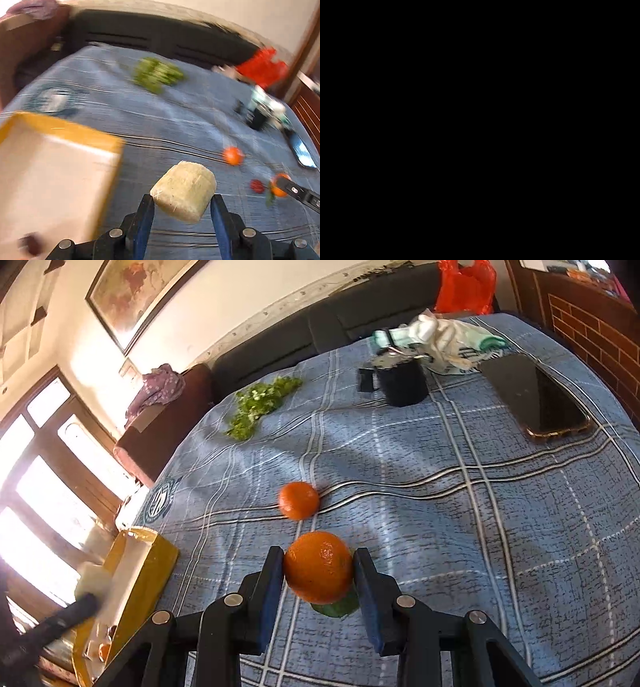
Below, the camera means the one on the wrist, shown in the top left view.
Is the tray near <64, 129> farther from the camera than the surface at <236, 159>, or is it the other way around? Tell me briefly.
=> the surface at <236, 159>
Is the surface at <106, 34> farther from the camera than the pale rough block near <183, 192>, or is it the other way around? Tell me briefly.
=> the surface at <106, 34>
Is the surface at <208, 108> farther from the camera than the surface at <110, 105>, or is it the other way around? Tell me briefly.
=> the surface at <208, 108>
